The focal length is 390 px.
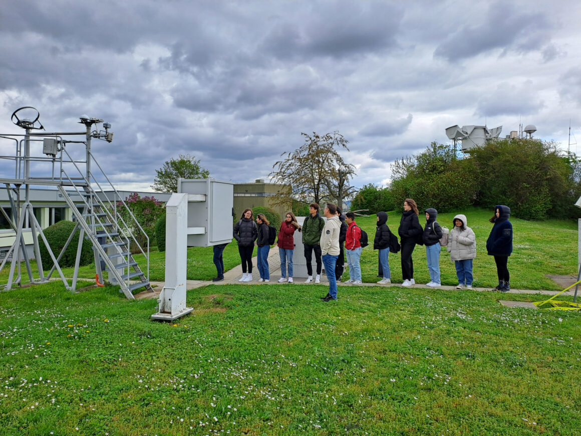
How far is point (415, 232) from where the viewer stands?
8.98 metres

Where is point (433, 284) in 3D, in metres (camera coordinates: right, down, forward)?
(3.48, 1.61, 9.33)

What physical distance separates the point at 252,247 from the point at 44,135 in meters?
5.55

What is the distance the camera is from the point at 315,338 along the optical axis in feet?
17.5

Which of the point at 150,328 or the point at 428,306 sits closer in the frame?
the point at 150,328

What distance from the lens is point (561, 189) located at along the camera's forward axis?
31406mm

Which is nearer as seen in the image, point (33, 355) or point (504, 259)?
point (33, 355)

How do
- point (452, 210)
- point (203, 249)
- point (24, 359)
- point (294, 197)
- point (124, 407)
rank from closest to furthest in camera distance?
point (124, 407) < point (24, 359) < point (203, 249) < point (294, 197) < point (452, 210)

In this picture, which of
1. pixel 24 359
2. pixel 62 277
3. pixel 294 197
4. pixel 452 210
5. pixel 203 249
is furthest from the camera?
pixel 452 210

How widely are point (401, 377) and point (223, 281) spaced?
669cm

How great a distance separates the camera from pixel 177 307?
617cm

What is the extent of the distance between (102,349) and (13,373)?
918 mm

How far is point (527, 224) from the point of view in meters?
26.2

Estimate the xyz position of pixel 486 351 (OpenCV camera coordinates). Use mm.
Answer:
(2501, 1707, 4926)

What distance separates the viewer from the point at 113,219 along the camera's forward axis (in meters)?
9.01

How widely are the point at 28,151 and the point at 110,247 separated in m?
2.90

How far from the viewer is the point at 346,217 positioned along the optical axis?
9781 millimetres

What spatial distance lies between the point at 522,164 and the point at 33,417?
34639mm

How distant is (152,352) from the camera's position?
473 cm

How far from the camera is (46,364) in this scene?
425cm

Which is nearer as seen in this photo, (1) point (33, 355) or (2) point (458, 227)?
(1) point (33, 355)

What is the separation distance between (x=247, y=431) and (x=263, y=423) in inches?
6.5

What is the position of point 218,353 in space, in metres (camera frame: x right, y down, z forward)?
(-0.89, 1.66, 4.73)
